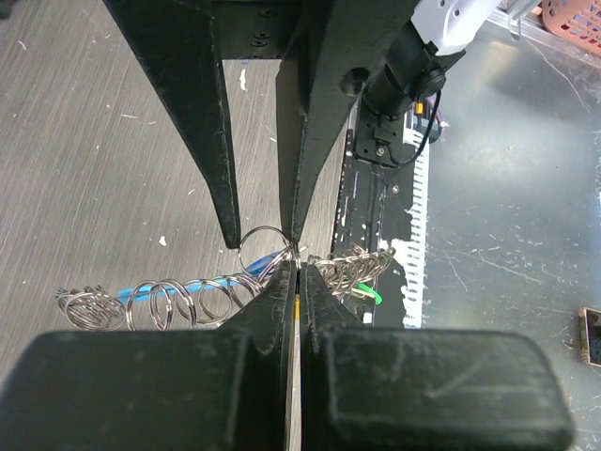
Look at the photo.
Please tell me the depth of the surface at (161, 116) as seen from the camera. Report lengths in millimeters. No need to be exact. Answer in JSON. Answer: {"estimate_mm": 436}
Is the pink basket located at (573, 19) less than 1000 mm away from where the picture was taken? Answer in JSON. Answer: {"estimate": true}
From where the camera stands, is the surface at (382, 48) or the surface at (489, 283) closer? Answer in JSON. Answer: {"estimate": "surface at (382, 48)"}
So how far is the surface at (581, 362) from the pink basket located at (573, 19)? Report lengths in millimeters. No need to be exact. Answer in JSON. Answer: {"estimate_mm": 599}
